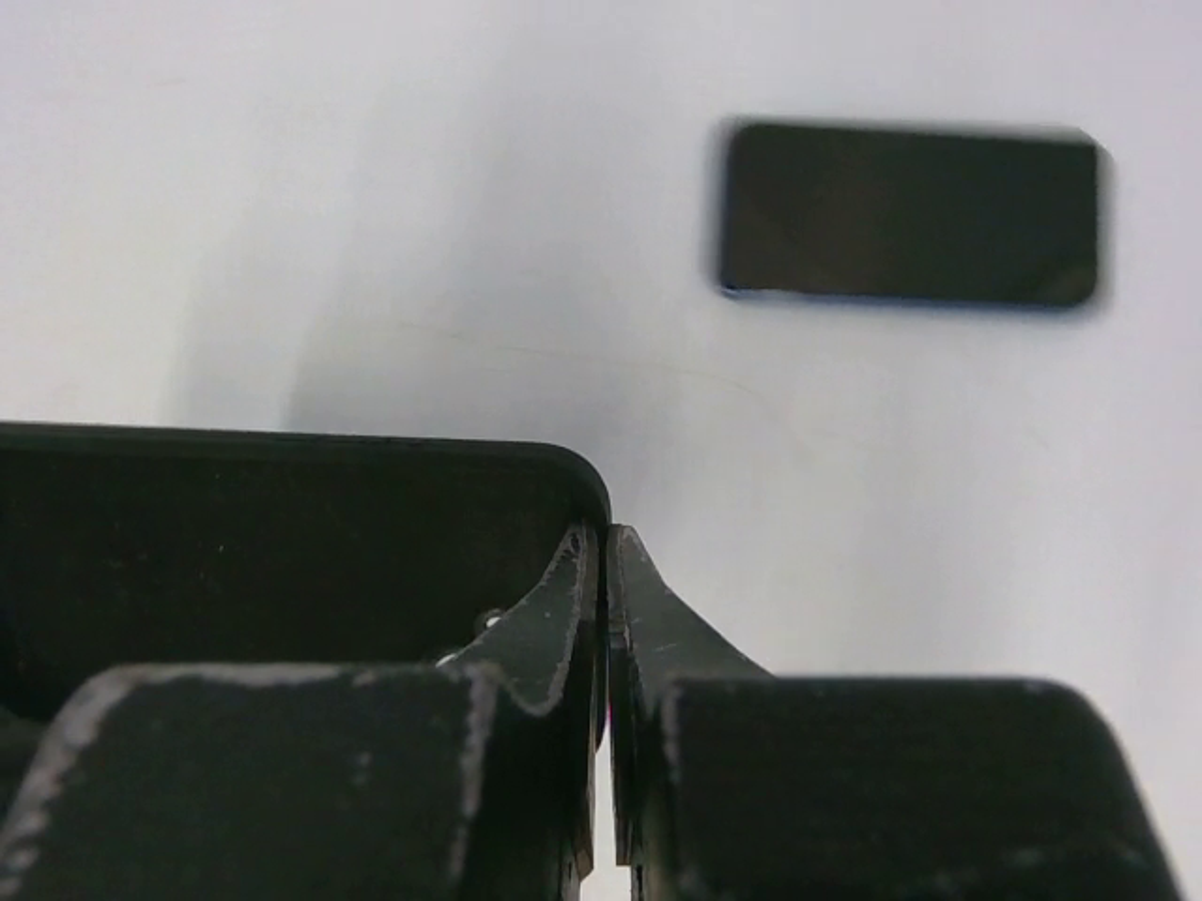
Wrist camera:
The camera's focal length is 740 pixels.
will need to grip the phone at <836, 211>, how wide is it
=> Roughly 6.6 cm
